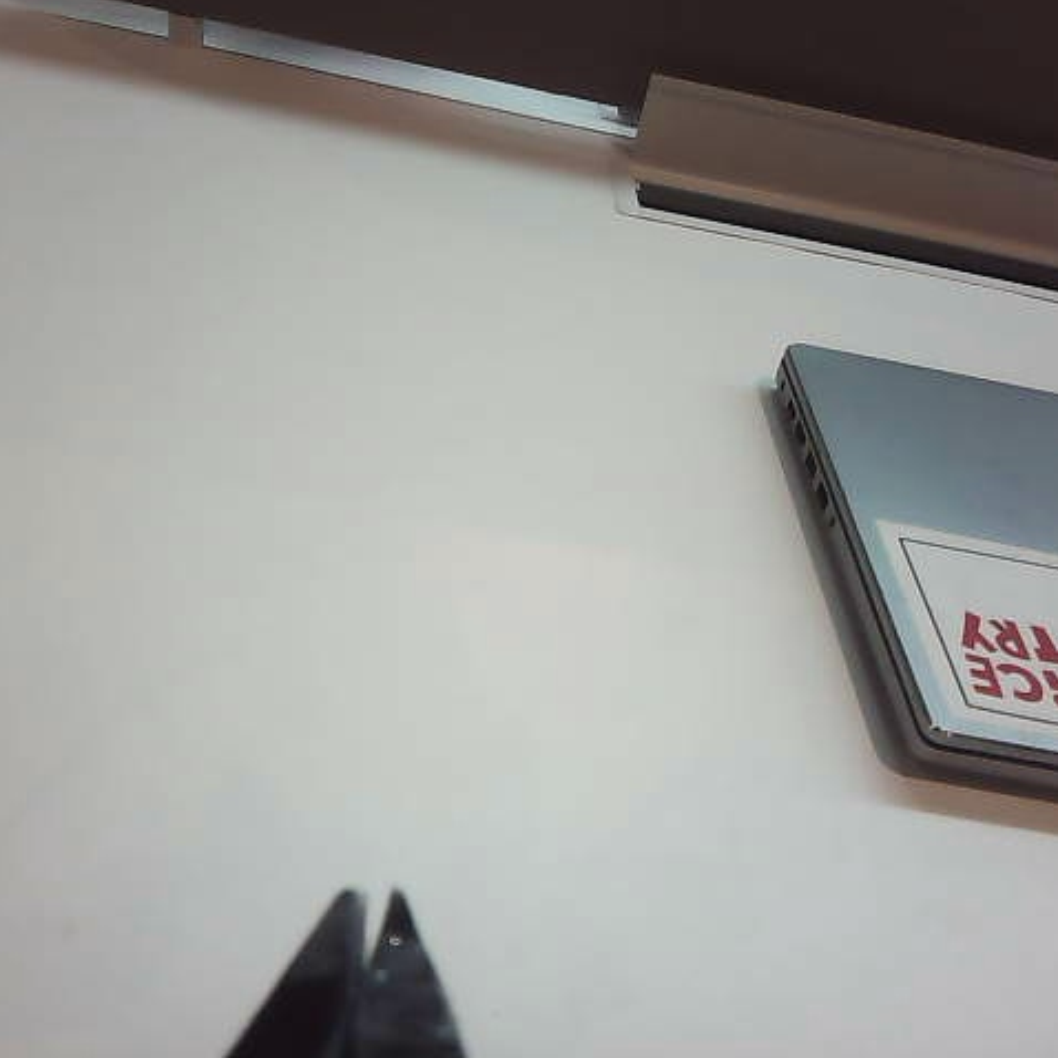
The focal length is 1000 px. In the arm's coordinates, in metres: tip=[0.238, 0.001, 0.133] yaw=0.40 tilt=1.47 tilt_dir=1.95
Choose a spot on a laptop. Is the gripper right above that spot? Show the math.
Laptop: pixel (990, 510)
Going straight down, the gripper lands: below the image
Gap right in the image ≈ 0.216 m
Gap up in the image ≈ 0.255 m
Image right, in the arm's axes = (cos(yaw), sin(yaw)) = (cos(0.40), sin(0.40)) = (0.921, 0.389)
Image up, in the arm's axes = (-sin(yaw), cos(yaw)) = (-0.389, 0.921)
Move = gap right × image right + gap up × image up = 0.216 × (0.921, 0.389) + 0.255 × (-0.389, 0.921) = (0.100, 0.319) m
New position = tip + move = (0.238, 0.001) + (0.100, 0.319) = (0.338, 0.320) m
Length of the move = √(0.100² + 0.319²) = 0.334 m
Lined up (within 0.02 m)? 0.334 ≥ 0.02, so no
